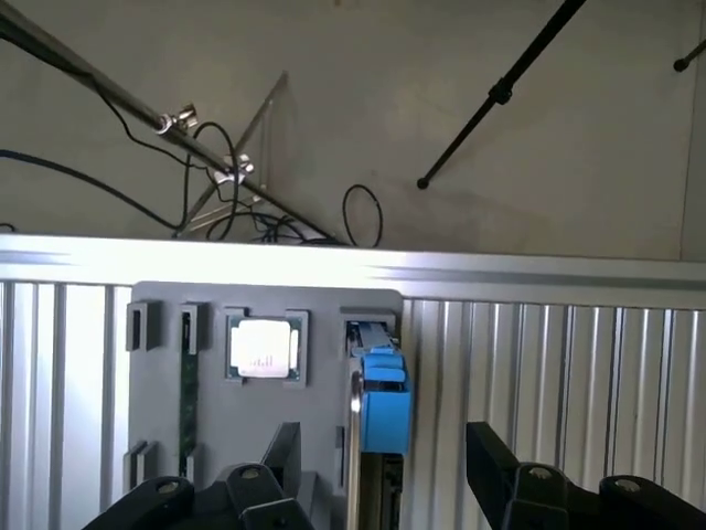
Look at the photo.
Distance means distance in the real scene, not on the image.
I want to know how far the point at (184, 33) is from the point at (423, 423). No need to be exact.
Around 124 cm.
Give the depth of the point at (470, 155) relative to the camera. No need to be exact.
The depth is 118 cm.
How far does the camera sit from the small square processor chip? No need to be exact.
Somewhere near 32 cm.
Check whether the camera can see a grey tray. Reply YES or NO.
YES
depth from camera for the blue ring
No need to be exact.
This image doesn't seem to have a blue ring in it.
